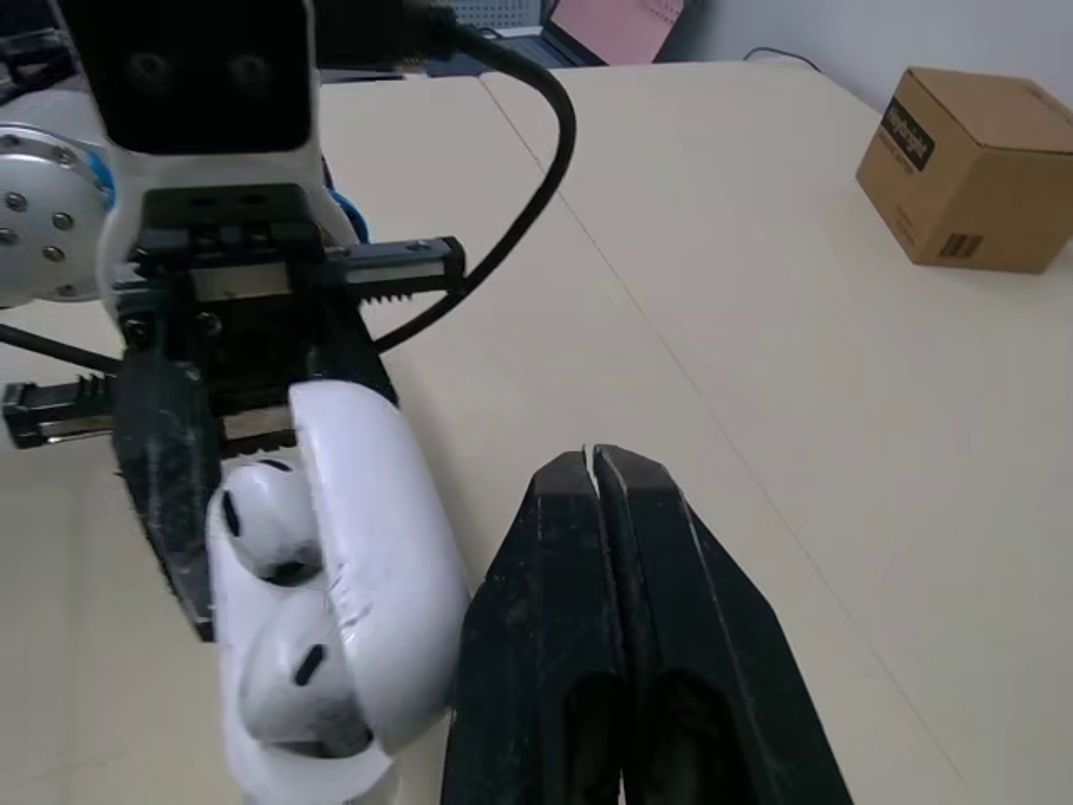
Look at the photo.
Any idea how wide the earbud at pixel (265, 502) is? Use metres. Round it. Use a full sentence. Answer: The earbud at pixel (265, 502) is approximately 0.01 m in width.
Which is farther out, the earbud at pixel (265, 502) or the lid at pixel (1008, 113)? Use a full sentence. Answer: For the earbud at pixel (265, 502) versus the lid at pixel (1008, 113), the deeper object is the lid.
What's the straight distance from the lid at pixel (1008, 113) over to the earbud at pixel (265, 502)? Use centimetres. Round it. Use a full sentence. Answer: Measured in 3D, the distance from the lid at pixel (1008, 113) to the earbud at pixel (265, 502) is 55 cm.
